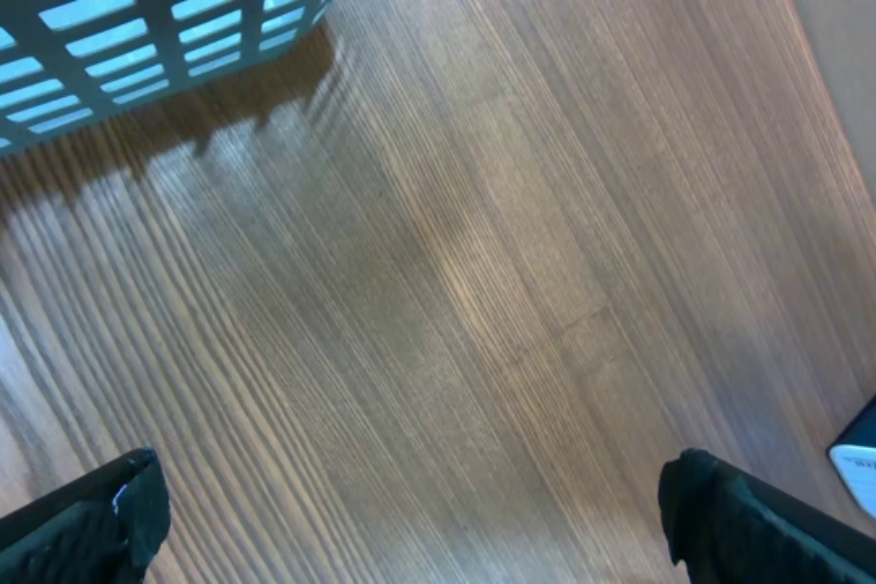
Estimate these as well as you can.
Input: Is the basket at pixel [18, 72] right of the gripper or left of it?
Output: left
Input: What vertical offset, in the gripper frame, lies between the basket and the gripper's approach axis? [centimetres]
Output: up 6.2
Input: how far forward must the claw go to be level with the basket
[centimetres]
Output: 11.9
